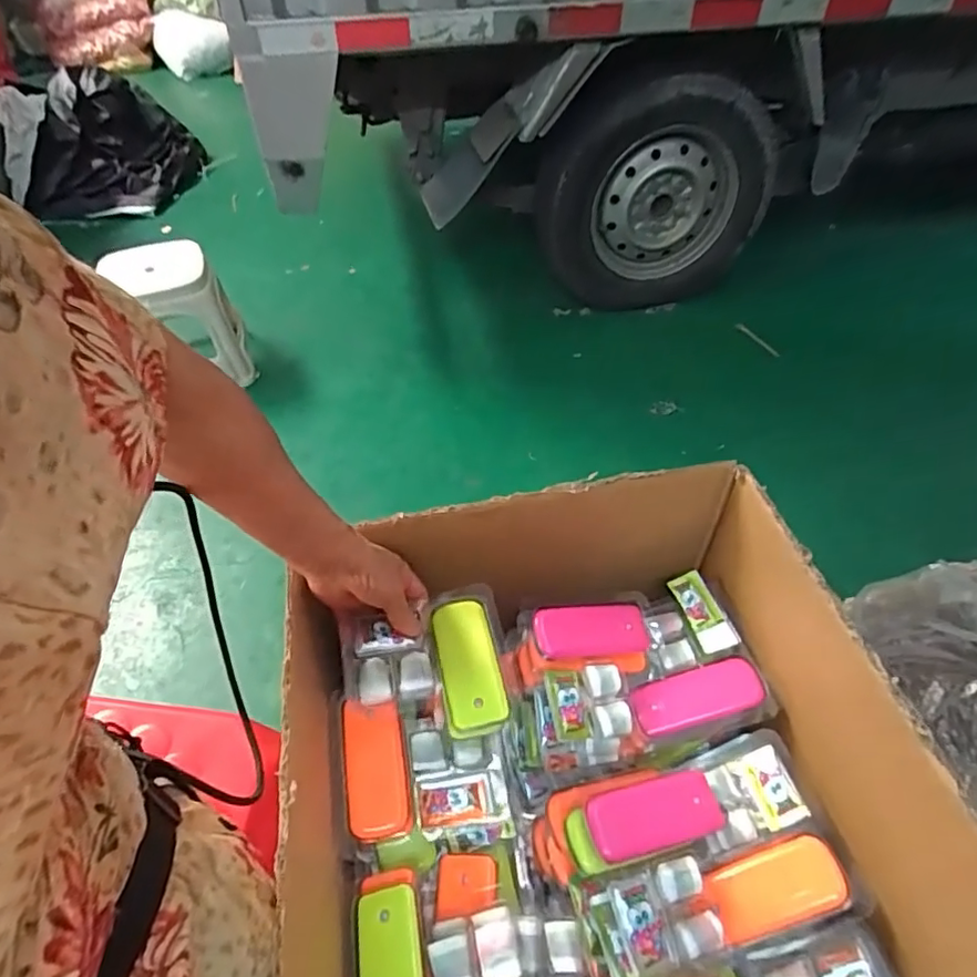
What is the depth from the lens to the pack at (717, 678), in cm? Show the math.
Opposite edges: (677, 577), (736, 727)
Physical span parallel to the image plane ≈ 14.5 cm
Span in the image = √((736 − 677)² + (727 − 577)²) = 161 px
Focal length ≈ 630 px
Distance from the camera = focal length × physical span ÷ span in the image = 630 × 14.5 ÷ 161 = 56.7 cm
